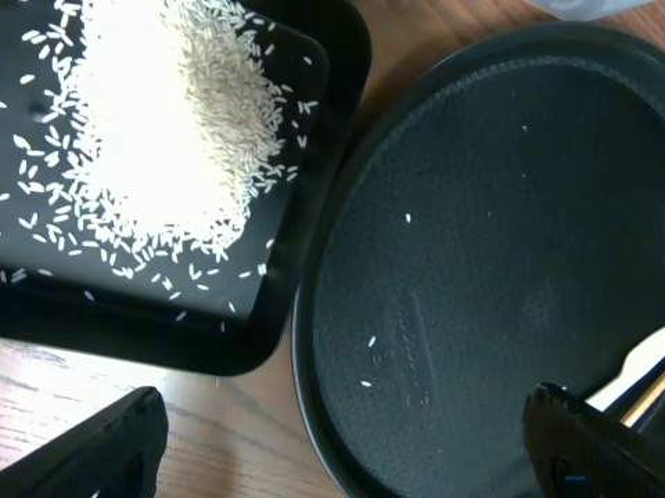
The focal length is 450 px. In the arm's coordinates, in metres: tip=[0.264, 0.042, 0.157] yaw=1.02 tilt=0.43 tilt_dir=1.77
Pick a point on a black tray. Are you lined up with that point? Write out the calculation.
Black tray: at (36, 310)
Where the gripper would land: (251, 261)
Gap right in the image ≈ -0.105 m
Gap up in the image ≈ -0.019 m
Image right, in the arm's axes = (cos(yaw), sin(yaw)) = (cos(1.02), sin(1.02)) = (0.523, 0.852)
Image up, in the arm's axes = (-sin(yaw), cos(yaw)) = (-0.852, 0.523)
Move = gap right × image right + gap up × image up = -0.105 × (0.523, 0.852) + (-0.019) × (-0.852, 0.523) = (-0.039, -0.099) m
Target = tip + move = (0.264, 0.042) + (-0.039, -0.099) = (0.225, -0.057) m
Length of the move = √((-0.039)² + (-0.099)²) = 0.106 m
Lined up (within 0.02 m)? 0.106 ≥ 0.02, so no
